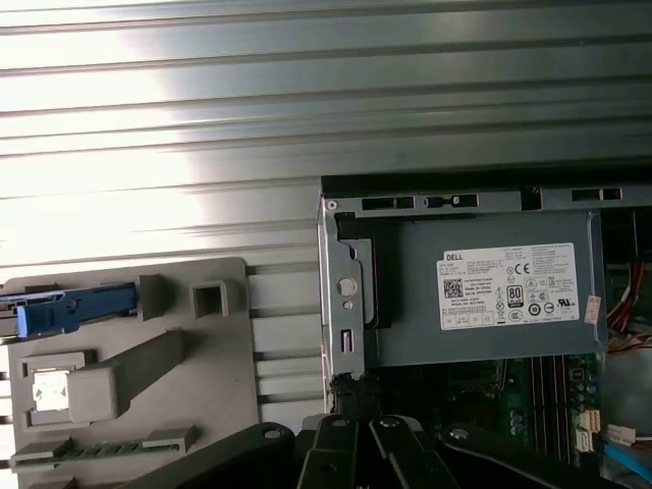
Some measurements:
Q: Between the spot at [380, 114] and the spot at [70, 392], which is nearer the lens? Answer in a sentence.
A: The nearer one is the spot at [70, 392].
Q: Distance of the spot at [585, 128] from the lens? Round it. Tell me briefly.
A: About 38 centimeters.
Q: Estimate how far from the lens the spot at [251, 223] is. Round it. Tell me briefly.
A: Somewhere near 37 centimeters.
